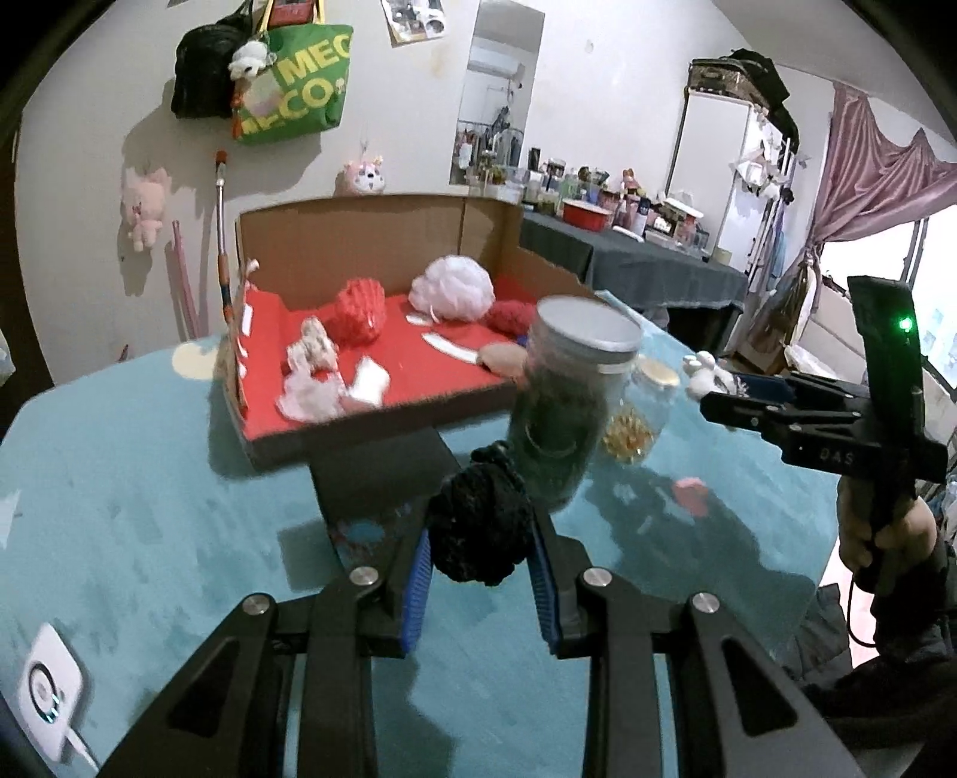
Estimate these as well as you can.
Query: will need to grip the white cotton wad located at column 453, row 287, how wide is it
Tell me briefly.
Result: I'd estimate 3.8 in.
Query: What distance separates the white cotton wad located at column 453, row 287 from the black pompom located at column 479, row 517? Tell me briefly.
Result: Roughly 13.4 in in a straight line.
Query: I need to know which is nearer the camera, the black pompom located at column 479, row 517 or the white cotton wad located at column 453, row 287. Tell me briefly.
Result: The black pompom, I think.
